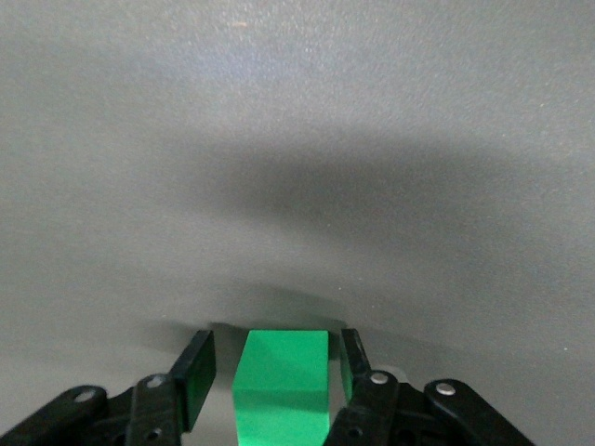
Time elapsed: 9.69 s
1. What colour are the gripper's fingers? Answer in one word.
Black
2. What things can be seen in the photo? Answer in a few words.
Green block, black gripper fingers, grey surface
3. Could you check if the green cube at 281,385 is closer to the camera than 200 millimeters? Answer yes or no.
Yes.
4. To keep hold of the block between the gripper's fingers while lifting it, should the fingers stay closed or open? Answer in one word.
Closed
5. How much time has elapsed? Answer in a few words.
9.69 s
6. Please determine how far apart the green cube at 281,385 and the point at 281,392 are. Use millimeters. No need to be exact. Tell me briefly.
Roughly 3 millimeters in a straight line.
